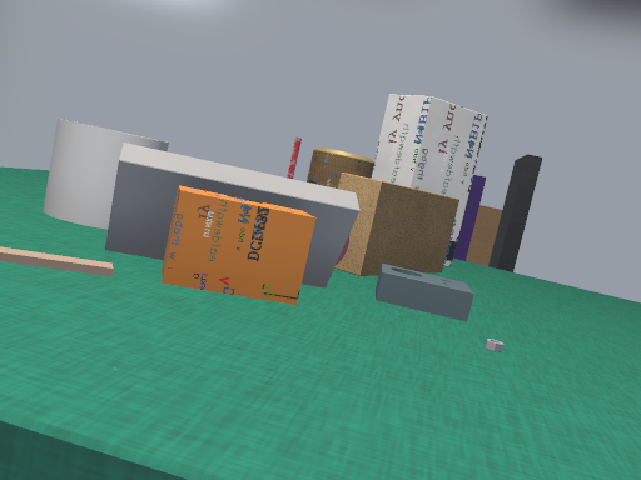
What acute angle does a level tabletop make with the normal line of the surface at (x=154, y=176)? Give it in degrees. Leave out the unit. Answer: 31
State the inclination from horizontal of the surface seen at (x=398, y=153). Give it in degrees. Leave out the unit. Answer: 90
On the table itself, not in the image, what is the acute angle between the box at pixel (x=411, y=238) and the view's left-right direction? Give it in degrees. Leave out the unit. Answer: 58
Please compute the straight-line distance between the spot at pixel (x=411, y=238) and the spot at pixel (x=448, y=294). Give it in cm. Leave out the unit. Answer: 18.3
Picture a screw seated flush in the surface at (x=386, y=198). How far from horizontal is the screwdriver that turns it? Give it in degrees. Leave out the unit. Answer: 0
